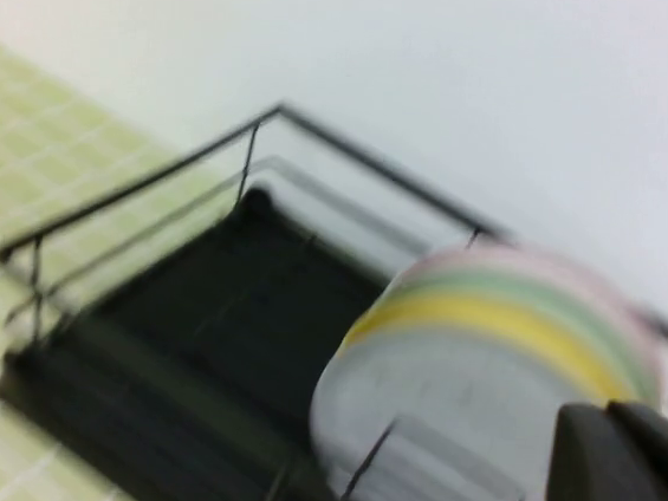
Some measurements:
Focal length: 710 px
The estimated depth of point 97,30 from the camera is 651 millimeters.
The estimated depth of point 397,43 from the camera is 524 millimeters.
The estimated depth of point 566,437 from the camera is 109 millimeters.
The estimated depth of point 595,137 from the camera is 503 millimeters.
